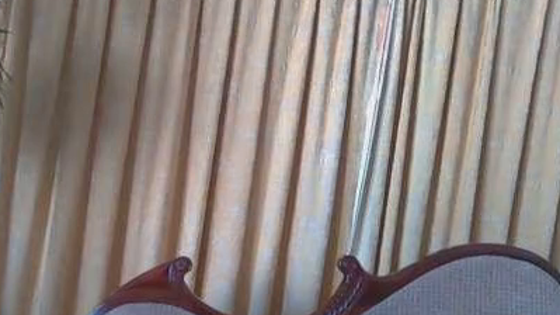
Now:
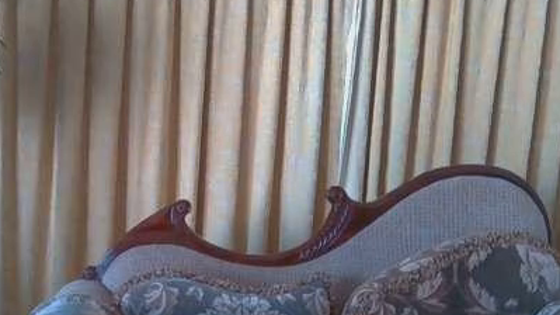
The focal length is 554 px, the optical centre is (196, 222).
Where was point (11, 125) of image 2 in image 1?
[11, 162]
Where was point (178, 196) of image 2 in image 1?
[179, 252]
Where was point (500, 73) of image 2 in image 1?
[524, 151]
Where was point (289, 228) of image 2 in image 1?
[295, 297]
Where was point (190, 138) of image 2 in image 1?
[196, 191]
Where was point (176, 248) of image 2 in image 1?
[172, 308]
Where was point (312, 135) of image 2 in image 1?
[325, 199]
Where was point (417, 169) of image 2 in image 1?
[434, 244]
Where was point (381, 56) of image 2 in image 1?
[401, 123]
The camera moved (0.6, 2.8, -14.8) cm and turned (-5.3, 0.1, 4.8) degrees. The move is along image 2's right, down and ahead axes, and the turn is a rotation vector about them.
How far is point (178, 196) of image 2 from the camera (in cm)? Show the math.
In image 1: (179, 252)
Lens distortion: small
With the camera's turn undone = (179, 252) rotated by (5.3, -0.1, -4.8) degrees = (178, 202)
Disparity in y = 202 - 196 = 6 px, too small to triangulate
Depth by eye ≈ 248.5 cm
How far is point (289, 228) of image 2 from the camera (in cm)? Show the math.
In image 1: (295, 297)
Lens distortion: small
With the camera's turn undone = (295, 297) rotated by (5.3, -0.1, -4.8) degrees = (297, 237)
Disparity in y = 237 - 228 = 9 px, too small to triangulate
Depth by eye ≈ 254.7 cm
